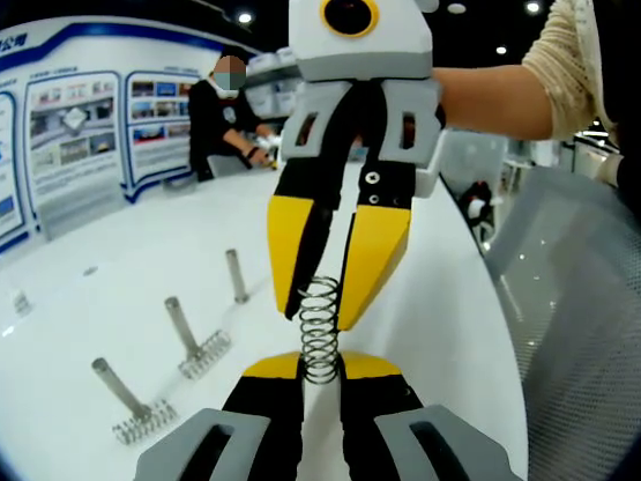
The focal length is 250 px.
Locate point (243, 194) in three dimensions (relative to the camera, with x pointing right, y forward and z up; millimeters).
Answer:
(-257, 778, 152)

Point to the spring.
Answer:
(319,330)

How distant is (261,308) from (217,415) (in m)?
0.186

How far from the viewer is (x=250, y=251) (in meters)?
0.365

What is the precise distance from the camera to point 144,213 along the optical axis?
66.8 centimetres

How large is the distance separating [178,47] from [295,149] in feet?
9.597

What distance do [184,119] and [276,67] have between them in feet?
3.653

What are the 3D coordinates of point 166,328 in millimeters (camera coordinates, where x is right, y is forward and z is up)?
(-153, 199, -89)

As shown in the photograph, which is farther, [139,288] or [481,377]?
[139,288]

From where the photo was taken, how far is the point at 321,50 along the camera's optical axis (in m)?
0.100

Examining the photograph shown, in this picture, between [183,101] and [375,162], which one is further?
[183,101]

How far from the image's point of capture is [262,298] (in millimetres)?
253

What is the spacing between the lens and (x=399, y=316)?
0.217m

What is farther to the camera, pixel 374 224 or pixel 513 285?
pixel 513 285

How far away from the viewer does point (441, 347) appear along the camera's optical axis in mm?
173

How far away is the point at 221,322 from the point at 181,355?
54 mm

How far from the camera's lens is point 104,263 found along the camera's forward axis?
12.95 inches

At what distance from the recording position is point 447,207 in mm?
559
